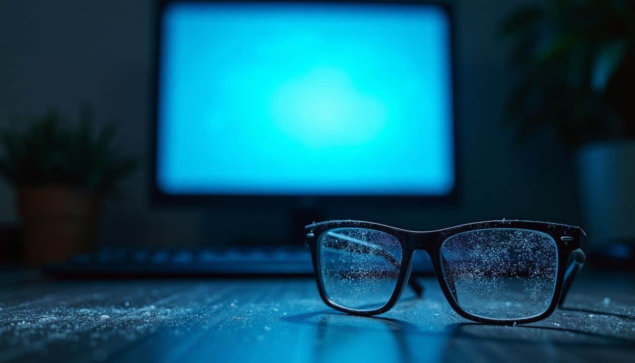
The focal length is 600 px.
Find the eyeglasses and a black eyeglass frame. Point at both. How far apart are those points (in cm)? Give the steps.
Eyeglasses: at (459, 266), depth: about 33.7 cm
Black eyeglass frame: at (433, 248), depth: about 33.7 cm
Difference across the image: about 1.8 cm
Depth difference = 33.7 - 33.7 = 0.0 cm
Distance = sqrt(difference across the image^2 + depth difference^2) = sqrt(1.8^2 + 0.0^2) = 1.8 cm
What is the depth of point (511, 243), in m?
0.333
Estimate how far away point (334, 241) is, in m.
0.369
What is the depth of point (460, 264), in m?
0.337
